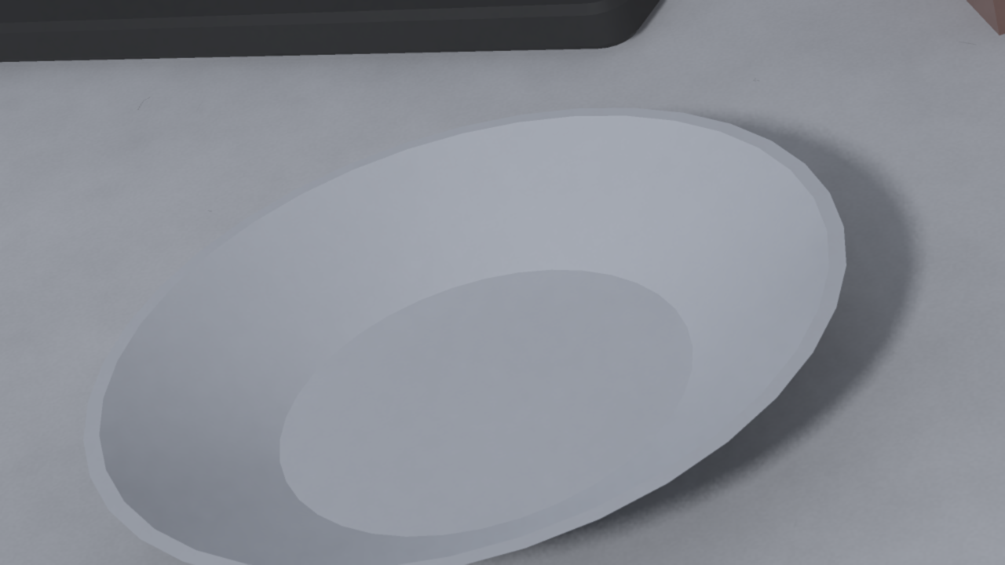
Seen from the camera, pixel (56, 284) lies at a depth of 51.8cm.
The range from the camera to pixel (480, 439) is 41.9cm.
The distance from pixel (153, 467) to pixel (702, 288) is 10.6cm.
Comparing pixel (719, 404) with pixel (36, 366), the object at greater depth is pixel (36, 366).
Measured point to point, pixel (56, 284) and pixel (480, 439) are 14.1cm apart.
